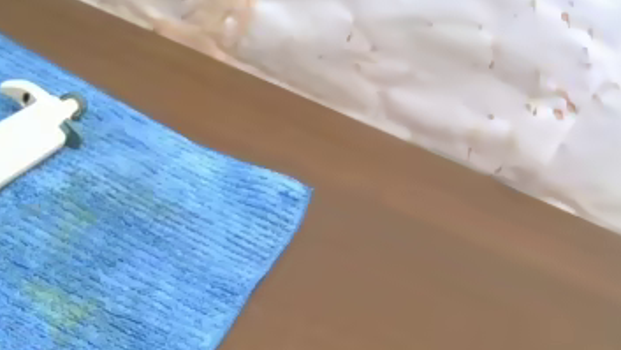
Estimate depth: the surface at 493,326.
Around 41.7 cm.
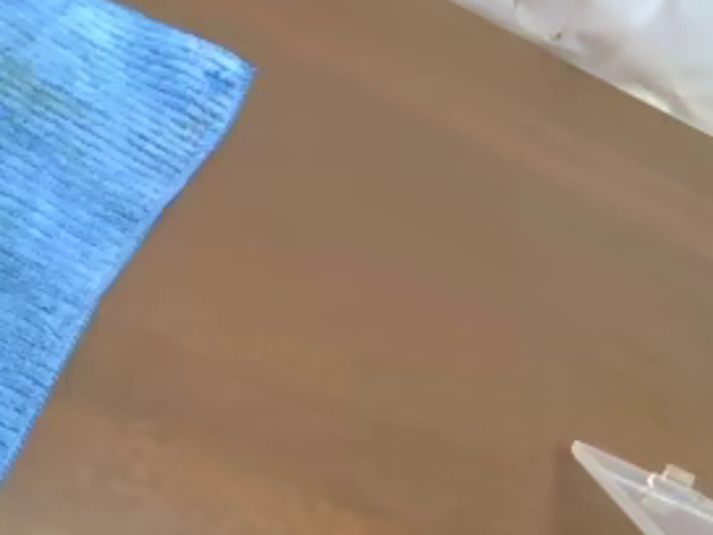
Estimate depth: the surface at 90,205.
Around 35.7 cm.
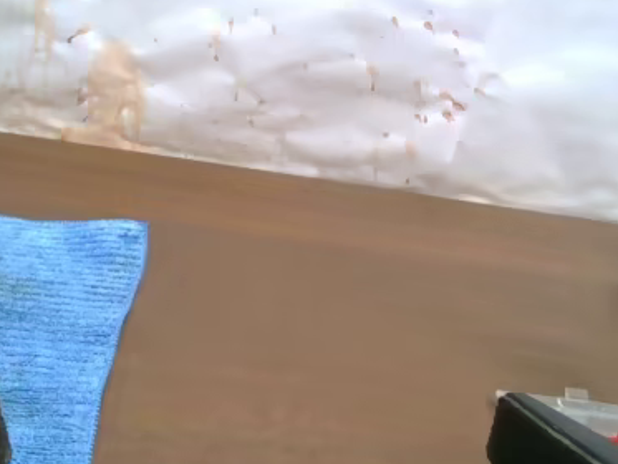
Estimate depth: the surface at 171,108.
Around 58.0 cm.
